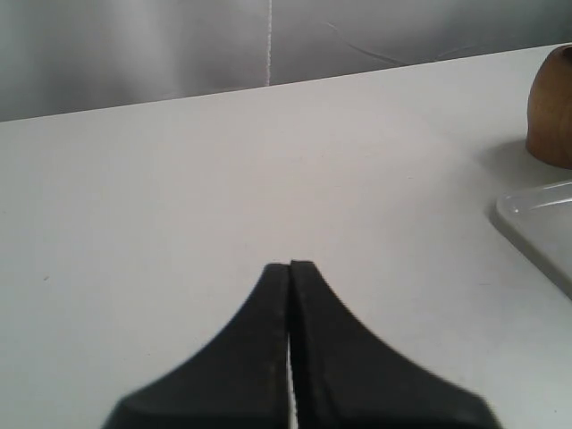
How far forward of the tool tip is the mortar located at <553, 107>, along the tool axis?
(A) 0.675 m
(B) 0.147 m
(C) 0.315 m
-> C
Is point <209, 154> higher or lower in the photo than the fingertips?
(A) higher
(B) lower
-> A
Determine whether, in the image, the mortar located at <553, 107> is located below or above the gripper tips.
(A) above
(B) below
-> A
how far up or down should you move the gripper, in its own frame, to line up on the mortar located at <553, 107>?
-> up 0.003 m
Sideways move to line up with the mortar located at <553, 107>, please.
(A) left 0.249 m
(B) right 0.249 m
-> B
